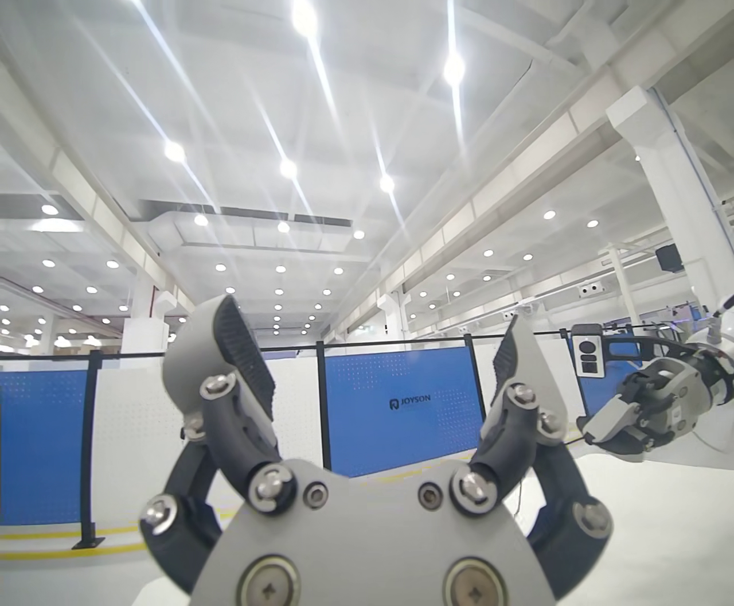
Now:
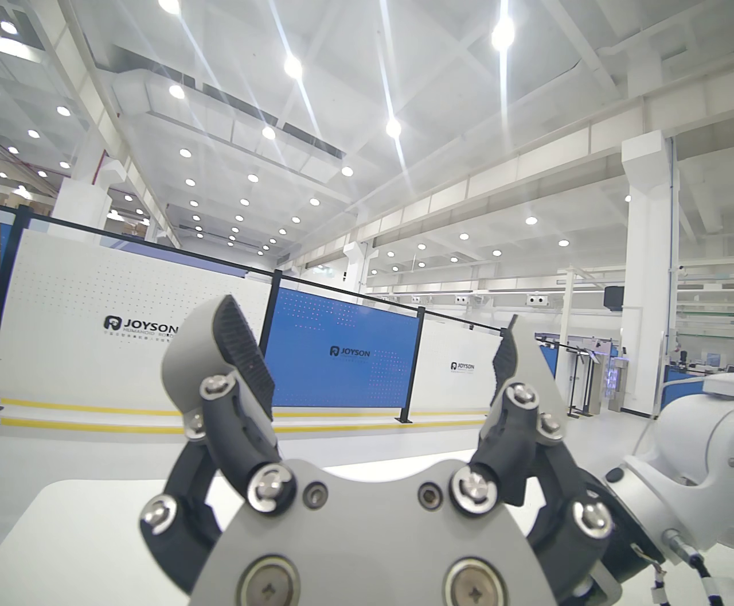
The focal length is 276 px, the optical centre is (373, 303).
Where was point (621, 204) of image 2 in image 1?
[633, 166]
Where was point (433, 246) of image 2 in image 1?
[462, 272]
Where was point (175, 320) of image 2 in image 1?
hidden
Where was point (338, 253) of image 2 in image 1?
[373, 309]
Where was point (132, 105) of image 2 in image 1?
[168, 243]
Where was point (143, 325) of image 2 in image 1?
hidden
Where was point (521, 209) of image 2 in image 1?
[534, 207]
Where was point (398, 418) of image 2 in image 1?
hidden
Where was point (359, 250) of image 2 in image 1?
[392, 300]
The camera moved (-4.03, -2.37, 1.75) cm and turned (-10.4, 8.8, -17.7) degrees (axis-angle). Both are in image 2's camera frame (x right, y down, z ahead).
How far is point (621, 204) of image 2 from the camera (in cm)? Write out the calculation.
In image 1: (633, 166)
Lens distortion: too large to triangulate
Depth ≈ 509.6 cm
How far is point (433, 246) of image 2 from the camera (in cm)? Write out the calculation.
In image 1: (462, 272)
Lens distortion: small
Corrected for the turn = (462, 272) rotated by (10.4, -8.8, 17.7) degrees = (432, 245)
Parallax in x = 432 − 433 = -1 px, too small to triangulate
Depth ≈ 735.0 cm
